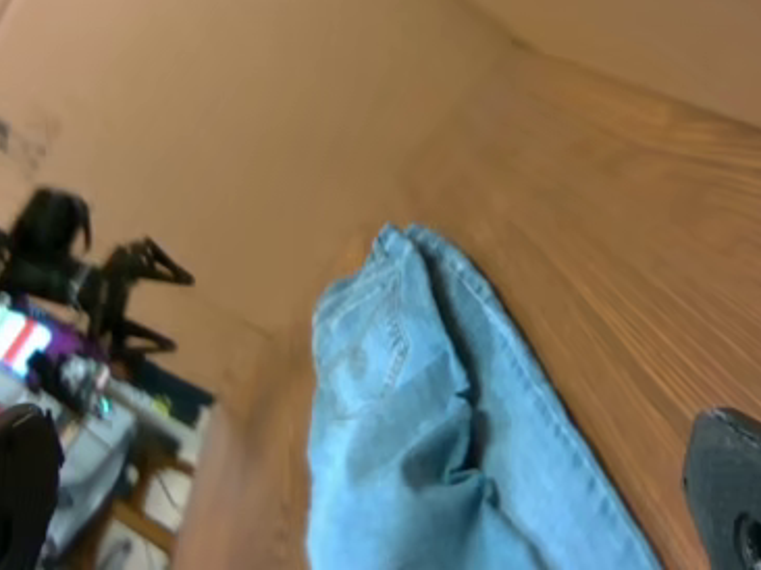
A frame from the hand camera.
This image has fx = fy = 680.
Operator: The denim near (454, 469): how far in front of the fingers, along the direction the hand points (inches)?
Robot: 10.8
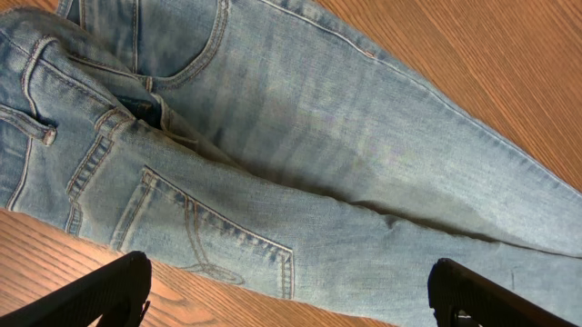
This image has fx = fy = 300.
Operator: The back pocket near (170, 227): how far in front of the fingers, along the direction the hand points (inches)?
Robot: 4.6
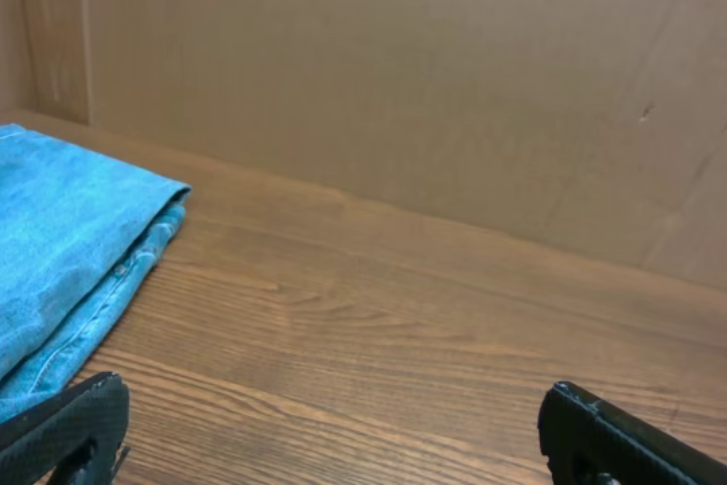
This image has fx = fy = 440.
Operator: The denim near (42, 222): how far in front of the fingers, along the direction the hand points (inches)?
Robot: 9.2
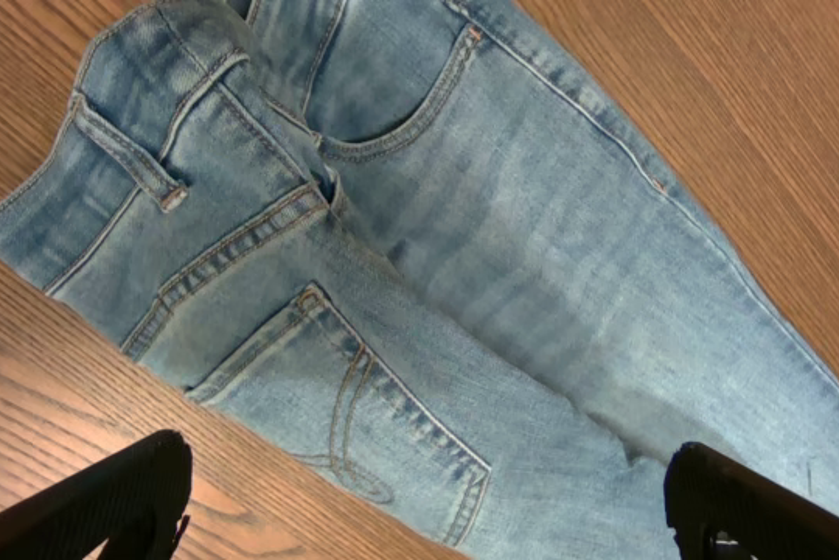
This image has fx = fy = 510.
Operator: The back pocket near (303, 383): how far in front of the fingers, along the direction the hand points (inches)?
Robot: 4.0
